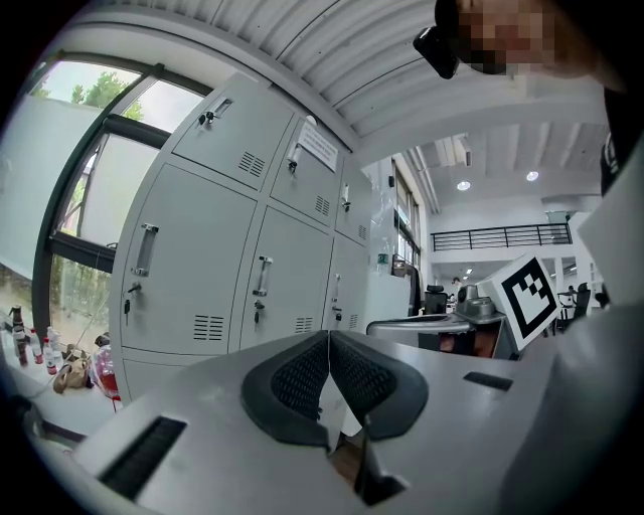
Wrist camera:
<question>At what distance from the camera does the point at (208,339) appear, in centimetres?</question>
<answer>It's roughly 28.2 centimetres from the lens.</answer>
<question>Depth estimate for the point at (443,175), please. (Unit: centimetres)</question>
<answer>Looks like 431.4 centimetres.</answer>
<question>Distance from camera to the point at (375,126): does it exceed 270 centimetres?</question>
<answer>Nope</answer>
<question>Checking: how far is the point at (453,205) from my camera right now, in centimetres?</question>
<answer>Around 528.5 centimetres.</answer>
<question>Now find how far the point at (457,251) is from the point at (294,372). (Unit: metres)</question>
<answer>That's roughly 7.337 metres.</answer>
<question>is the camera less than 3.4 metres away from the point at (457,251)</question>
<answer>Nope</answer>
